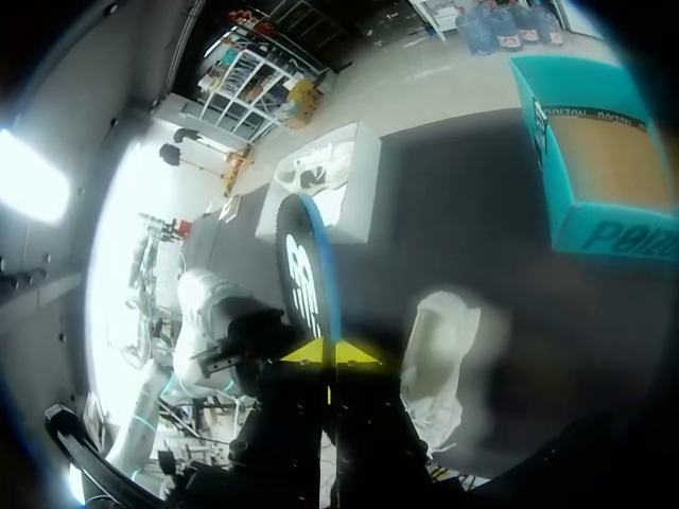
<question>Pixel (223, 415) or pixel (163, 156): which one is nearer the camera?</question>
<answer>Pixel (223, 415).</answer>
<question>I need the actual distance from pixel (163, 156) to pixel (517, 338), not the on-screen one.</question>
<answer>Approximately 5.02 m.</answer>
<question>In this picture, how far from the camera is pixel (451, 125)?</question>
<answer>Approximately 0.39 m.</answer>
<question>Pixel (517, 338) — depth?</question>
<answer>Approximately 0.23 m.</answer>
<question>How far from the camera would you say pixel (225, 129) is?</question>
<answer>Approximately 3.95 m.</answer>
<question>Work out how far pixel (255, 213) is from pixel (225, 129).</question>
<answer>Approximately 4.38 m.</answer>
